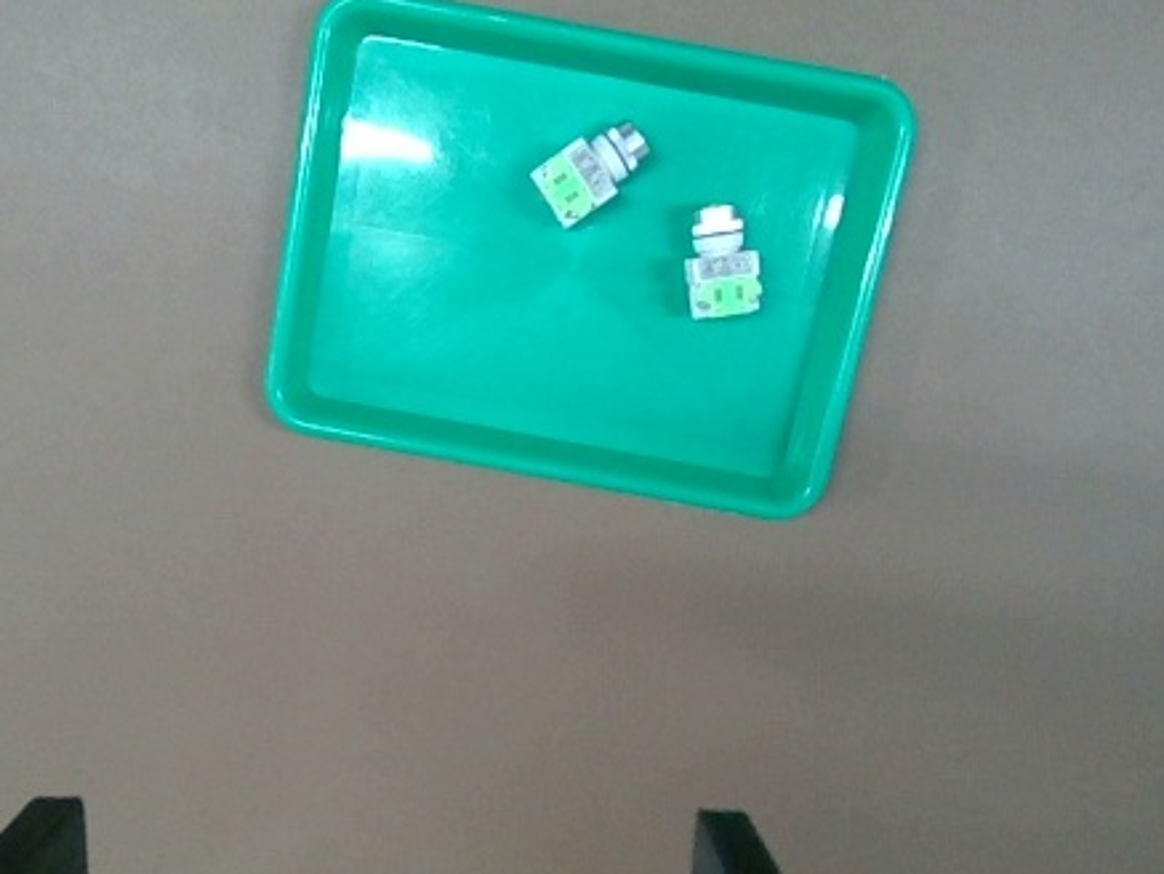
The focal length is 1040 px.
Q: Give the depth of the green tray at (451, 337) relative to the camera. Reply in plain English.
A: It's about 62.4 cm away.
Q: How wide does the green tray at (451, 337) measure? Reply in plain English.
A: 33.5 cm
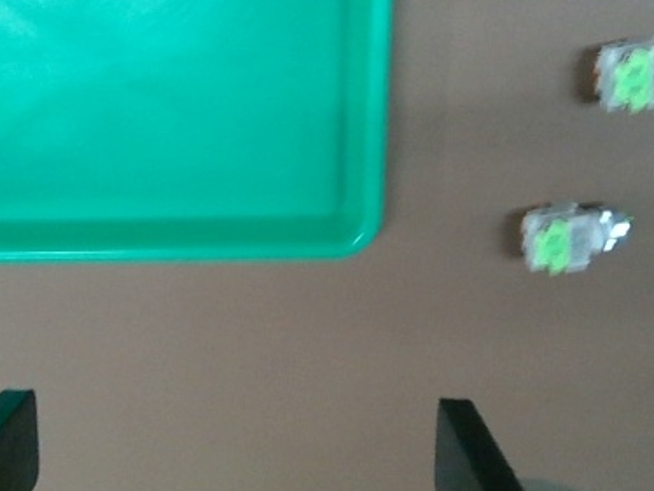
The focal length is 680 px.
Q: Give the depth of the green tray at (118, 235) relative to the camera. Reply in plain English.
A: It's about 44.7 cm away.
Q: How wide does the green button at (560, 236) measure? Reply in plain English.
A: 4.4 cm
